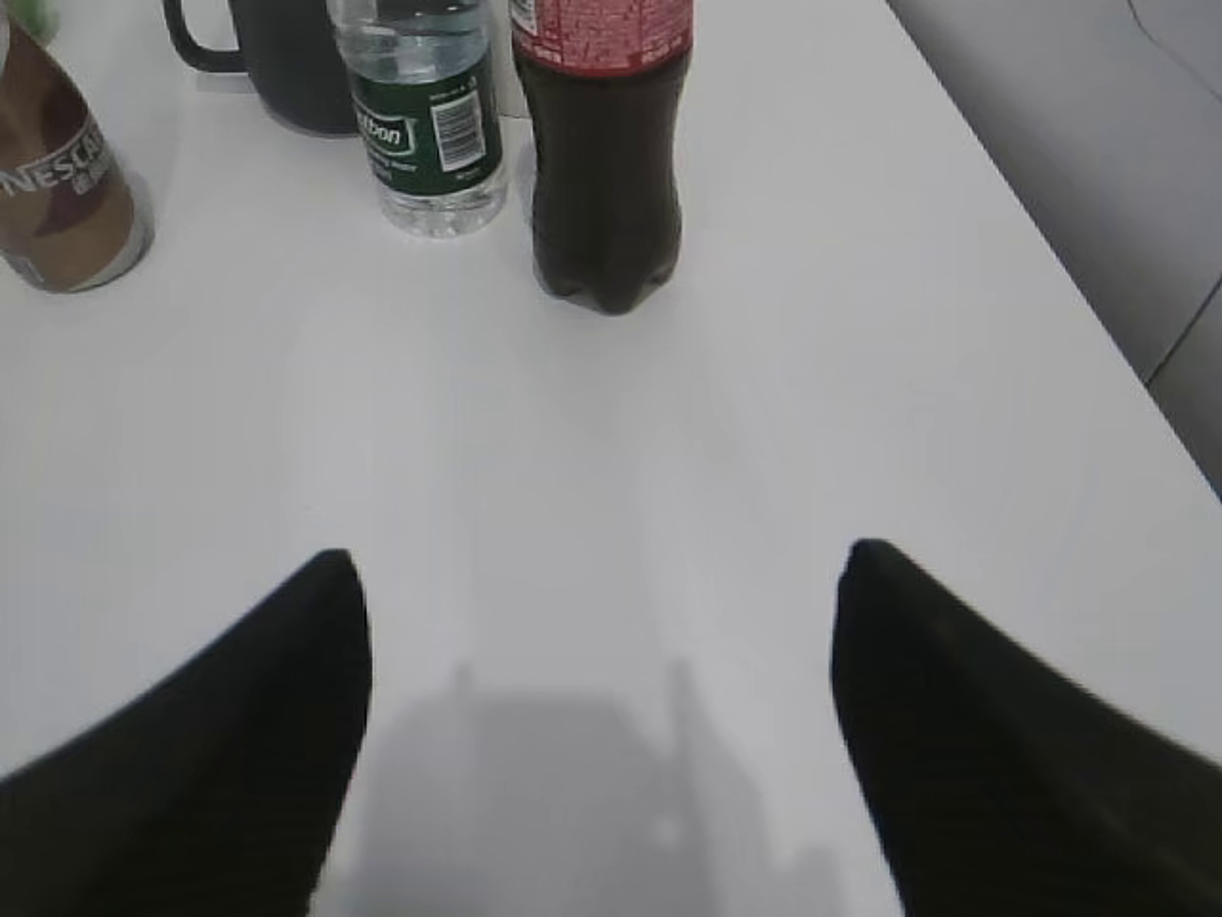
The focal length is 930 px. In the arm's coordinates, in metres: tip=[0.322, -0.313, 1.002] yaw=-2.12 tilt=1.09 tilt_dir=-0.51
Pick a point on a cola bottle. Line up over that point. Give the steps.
Cola bottle: pixel (602, 155)
Going straight down, the gripper lands at: (644, 897)
Error right in the image ≈ -0.002 m
Error up in the image ≈ 0.204 m
Image right, in the arm's axes = (cos(yaw), sin(yaw)) = (cos(-2.12), sin(-2.12)) = (-0.522, -0.853)
Image up, in the arm's axes = (-sin(yaw), cos(yaw)) = (0.853, -0.522)
Move = error right × image right + error up × image up = -0.002 × (-0.522, -0.853) + 0.204 × (0.853, -0.522) = (0.175, -0.105) m
Goal = tip + move = (0.322, -0.313) + (0.175, -0.105) = (0.497, -0.418) m
Distance to move = √(0.175² + (-0.105)²) = 0.204 m
Lined up already (within 0.02 m)? 0.204 ≥ 0.02, so no
